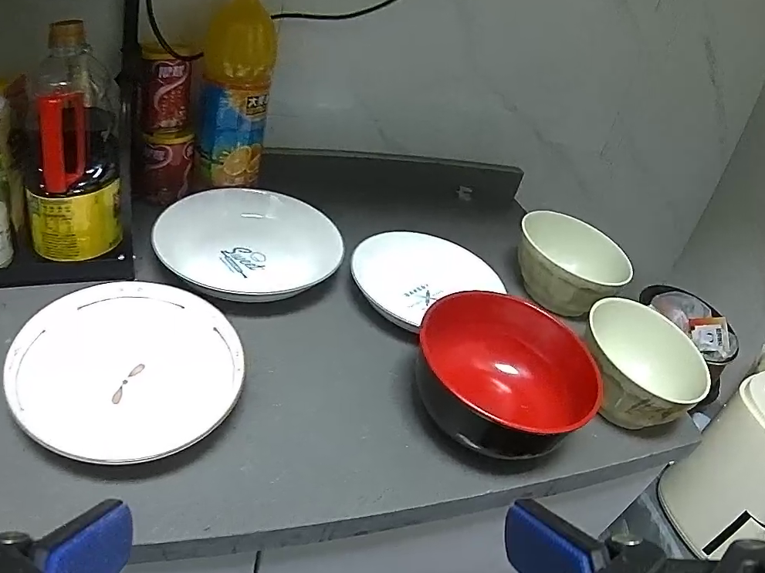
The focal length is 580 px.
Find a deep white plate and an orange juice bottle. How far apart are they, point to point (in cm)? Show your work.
Deep white plate: at (248, 243), depth ≈ 62.1 cm
Orange juice bottle: at (236, 85), depth ≈ 56.2 cm
Gap across the image ≈ 16.6 cm
Depth gap = 62.1 - 56.2 = 5.9 cm
Total distance = √(gap across the image² + depth gap²) = √(16.6² + 5.9²) = 17.6 cm
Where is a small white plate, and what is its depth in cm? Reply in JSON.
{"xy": [424, 279], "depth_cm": 62.3}
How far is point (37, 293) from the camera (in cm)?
51.9
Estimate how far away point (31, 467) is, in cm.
39.0
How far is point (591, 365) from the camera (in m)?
0.47
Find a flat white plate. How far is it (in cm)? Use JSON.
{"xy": [124, 382], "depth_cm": 45.7}
